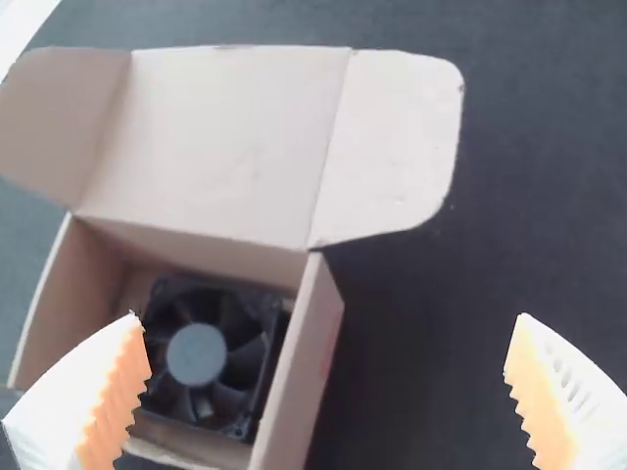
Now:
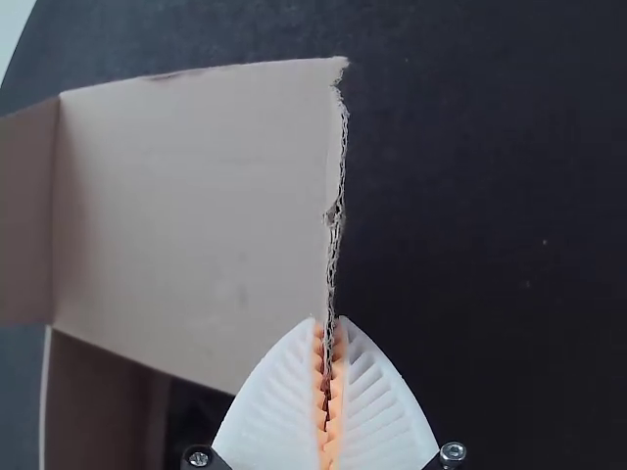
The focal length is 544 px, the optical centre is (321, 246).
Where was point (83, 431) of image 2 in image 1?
[65, 317]
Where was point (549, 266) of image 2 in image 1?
[453, 224]
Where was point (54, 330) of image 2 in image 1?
[73, 216]
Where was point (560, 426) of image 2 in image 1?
[465, 334]
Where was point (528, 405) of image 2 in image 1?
[438, 318]
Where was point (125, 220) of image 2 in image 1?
[170, 130]
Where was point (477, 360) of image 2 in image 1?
[398, 284]
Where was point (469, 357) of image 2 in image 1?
[392, 281]
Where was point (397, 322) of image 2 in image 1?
[338, 256]
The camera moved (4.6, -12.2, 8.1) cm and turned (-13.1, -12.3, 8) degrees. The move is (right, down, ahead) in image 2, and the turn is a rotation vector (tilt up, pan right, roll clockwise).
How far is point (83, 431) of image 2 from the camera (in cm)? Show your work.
Same point in image 1: (65, 317)
Lens distortion: too large to triangulate
Estimated depth ≈ 27.3 cm
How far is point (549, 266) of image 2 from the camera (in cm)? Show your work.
Same point in image 1: (453, 224)
Lens distortion: too large to triangulate
Estimated depth ≈ 24.1 cm
